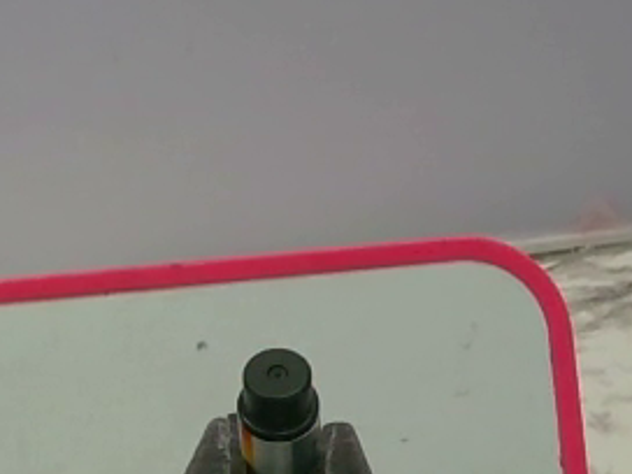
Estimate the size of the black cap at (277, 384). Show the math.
True span ~ 1.2 cm
Opposite edges: (277, 349), (277, 440)
Span in pixels = 440 - 349 = 91 px
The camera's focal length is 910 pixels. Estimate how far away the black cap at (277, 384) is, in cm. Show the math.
Distance = focal length * true span / span in pixels = 910 * 1.2 / 91 = 12.0 cm
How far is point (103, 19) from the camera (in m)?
0.543
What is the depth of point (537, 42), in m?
0.582
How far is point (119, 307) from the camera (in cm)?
21.8
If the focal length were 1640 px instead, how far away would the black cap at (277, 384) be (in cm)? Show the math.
Distance = focal length * true span / span in pixels = 1640 * 1.2 / 91 = 21.6 cm
